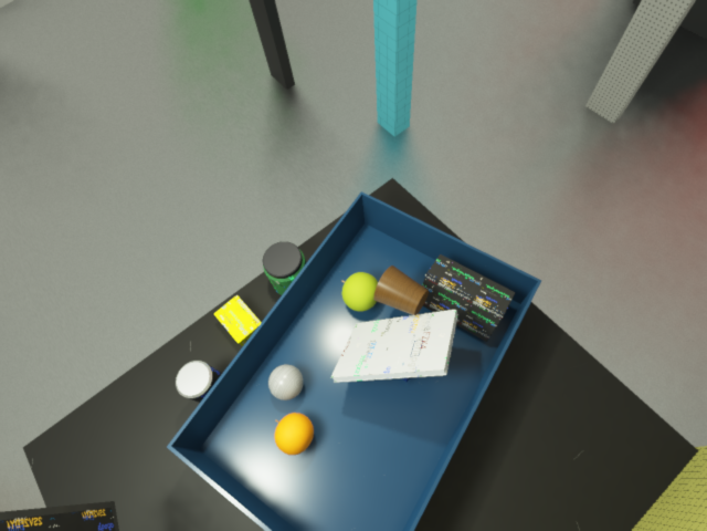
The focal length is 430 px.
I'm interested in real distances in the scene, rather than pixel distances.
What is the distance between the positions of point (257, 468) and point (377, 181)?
148.1 centimetres

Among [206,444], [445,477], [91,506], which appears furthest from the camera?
[206,444]

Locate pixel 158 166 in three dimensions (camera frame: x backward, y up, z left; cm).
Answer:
(-216.7, 50.4, 99.3)

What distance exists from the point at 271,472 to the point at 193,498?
0.15 meters

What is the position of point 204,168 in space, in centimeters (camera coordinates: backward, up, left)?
(-213.7, 48.6, 74.7)

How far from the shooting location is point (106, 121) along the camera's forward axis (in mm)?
2340

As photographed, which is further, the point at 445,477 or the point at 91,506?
the point at 445,477

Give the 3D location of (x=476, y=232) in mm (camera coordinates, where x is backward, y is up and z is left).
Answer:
(-1860, 143, -539)

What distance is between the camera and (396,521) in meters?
0.74

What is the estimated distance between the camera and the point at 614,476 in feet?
2.45

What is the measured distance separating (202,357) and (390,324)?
0.41m

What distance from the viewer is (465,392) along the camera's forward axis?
82.4cm

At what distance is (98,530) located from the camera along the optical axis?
60.2 centimetres

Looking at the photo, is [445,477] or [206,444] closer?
[445,477]

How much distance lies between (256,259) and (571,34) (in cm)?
212.1

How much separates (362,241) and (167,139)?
5.635 feet

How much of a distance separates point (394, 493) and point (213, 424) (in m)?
0.36

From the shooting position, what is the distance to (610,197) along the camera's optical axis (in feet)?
6.20

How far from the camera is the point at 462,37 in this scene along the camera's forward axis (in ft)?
7.95

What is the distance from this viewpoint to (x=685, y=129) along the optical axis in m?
2.02

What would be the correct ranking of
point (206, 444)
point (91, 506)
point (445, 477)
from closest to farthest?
point (91, 506), point (445, 477), point (206, 444)

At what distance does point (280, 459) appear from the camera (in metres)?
0.80
